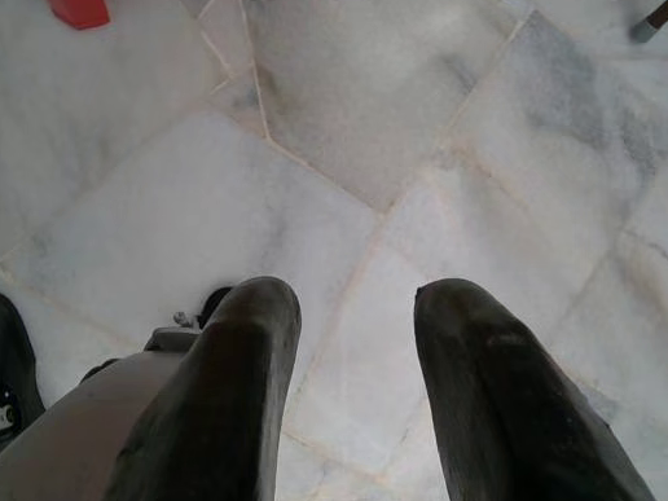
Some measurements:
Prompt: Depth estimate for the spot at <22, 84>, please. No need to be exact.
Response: 59 centimetres.

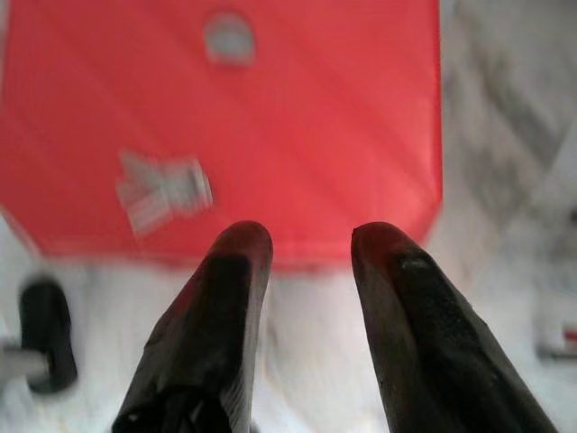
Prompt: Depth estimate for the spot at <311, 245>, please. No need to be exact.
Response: 22 centimetres.

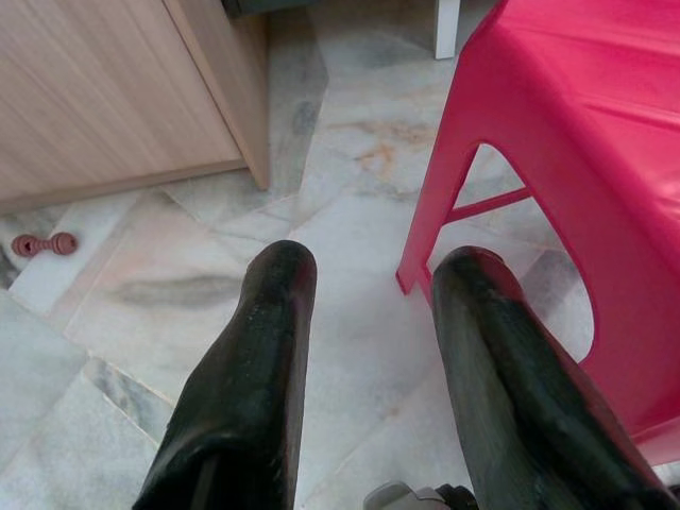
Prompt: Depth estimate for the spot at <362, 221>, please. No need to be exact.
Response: 73 centimetres.

